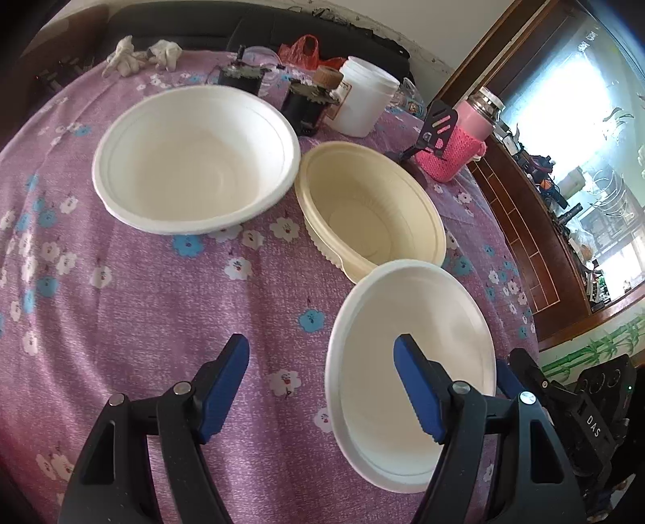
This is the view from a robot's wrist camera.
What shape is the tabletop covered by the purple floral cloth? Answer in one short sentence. The tabletop has a rounded shape.
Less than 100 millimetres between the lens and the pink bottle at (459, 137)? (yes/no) No
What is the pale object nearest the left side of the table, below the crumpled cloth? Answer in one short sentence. It is a white bowl.
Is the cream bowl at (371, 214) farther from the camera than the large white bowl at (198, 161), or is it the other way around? The more distant is the cream bowl.
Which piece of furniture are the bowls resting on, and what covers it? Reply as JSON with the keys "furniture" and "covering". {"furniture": "table", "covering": "purple floral tablecloth"}
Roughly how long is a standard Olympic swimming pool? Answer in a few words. 50 metres
